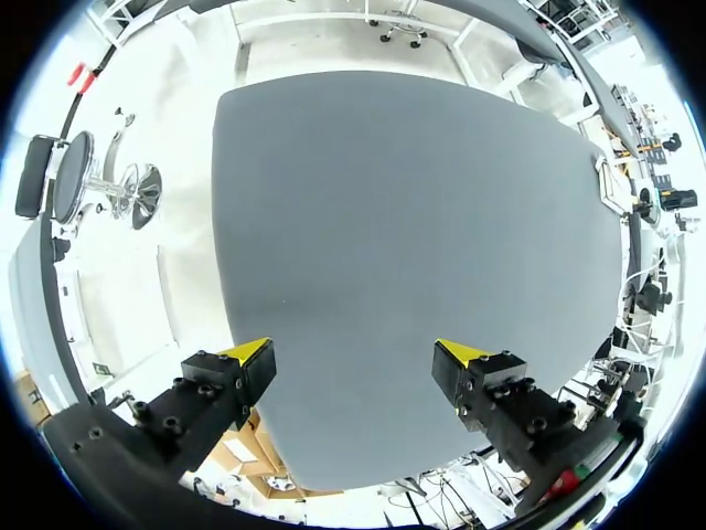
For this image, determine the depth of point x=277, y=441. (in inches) It's about 10.4 in away.
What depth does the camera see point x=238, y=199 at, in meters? About 0.246 m from the camera.
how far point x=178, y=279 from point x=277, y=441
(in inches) About 40.3 in, straight-line.
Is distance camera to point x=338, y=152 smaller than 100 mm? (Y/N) N
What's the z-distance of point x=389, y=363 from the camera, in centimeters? The camera is 28.1 cm from point x=389, y=363.
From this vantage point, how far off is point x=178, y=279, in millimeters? Point x=178, y=279 sits about 927 mm away.
